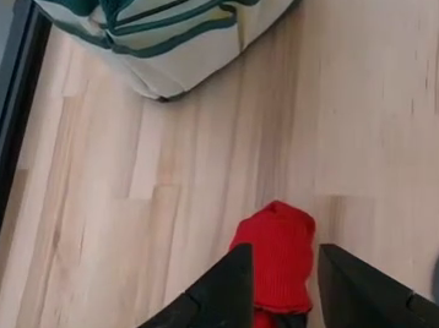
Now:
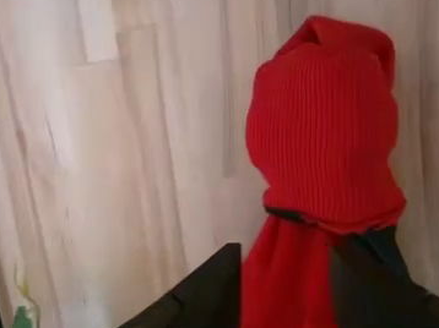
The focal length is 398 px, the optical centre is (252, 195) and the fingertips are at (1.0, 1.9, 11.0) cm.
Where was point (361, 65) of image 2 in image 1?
[297, 228]
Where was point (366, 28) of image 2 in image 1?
[302, 212]
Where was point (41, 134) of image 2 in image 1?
[74, 236]
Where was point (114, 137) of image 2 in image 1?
[131, 248]
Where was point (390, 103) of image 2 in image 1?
[310, 251]
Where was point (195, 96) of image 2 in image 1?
[195, 232]
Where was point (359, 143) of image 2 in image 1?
[291, 265]
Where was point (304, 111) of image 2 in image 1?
[265, 245]
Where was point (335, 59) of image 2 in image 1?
[284, 222]
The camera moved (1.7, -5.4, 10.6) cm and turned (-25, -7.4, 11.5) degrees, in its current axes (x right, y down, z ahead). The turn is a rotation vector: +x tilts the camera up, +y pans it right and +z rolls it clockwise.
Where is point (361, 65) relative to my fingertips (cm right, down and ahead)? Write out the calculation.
Same point in image 1: (297, 228)
Lens distortion: small
With the camera's turn undone = (297, 228) rotated by (25, 7.4, -11.5) degrees = (343, 31)
Disparity in y = 31 - 65 = -34 px
Pixels from centre = 31 - 195 = -164 px
Depth = (focal length × move down - pixels from centre × move ahead) / disparity = (398 × (-5.4) - (-164) × 10.6) / (-34) = (-2149.2 - (-1738.4)) / (-34) = -410.8 / (-34) = 12.1 cm
Right of the camera = (x - centre x) × depth / focal length = (361 - 252) × 12.1 / 398 = 3.3 cm
Down from the camera = (y - centre y) × depth / focal length = (65 - 195) × 12.1 / 398 = -4.0 cm
Offset = (right, down, depth) - fingertips = (3.3, -4.0, 12.1) - (1.0, 1.9, 11.0) = (2.3, -5.9, 1.1) cm
If I closed now, would that point be between the fingertips? no
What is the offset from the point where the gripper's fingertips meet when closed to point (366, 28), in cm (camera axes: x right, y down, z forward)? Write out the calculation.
Same point in image 1: (302, 212)
Lens distortion: small, but there's too little parallax to triangulate reliably
Estimated depth ≈ 14.3 cm
Right of the camera = (x - centre x) × depth / focal length = (366 - 252) × 14.3 / 398 = 4.1 cm
Down from the camera = (y - centre y) × depth / focal length = (28 - 195) × 14.3 / 398 = -6.0 cm
Offset = (right, down, depth) - fingertips = (4.1, -6.0, 14.3) - (1.0, 1.9, 11.0) = (3.1, -7.9, 3.3) cm
If I closed now, would that point be between the fingertips? no
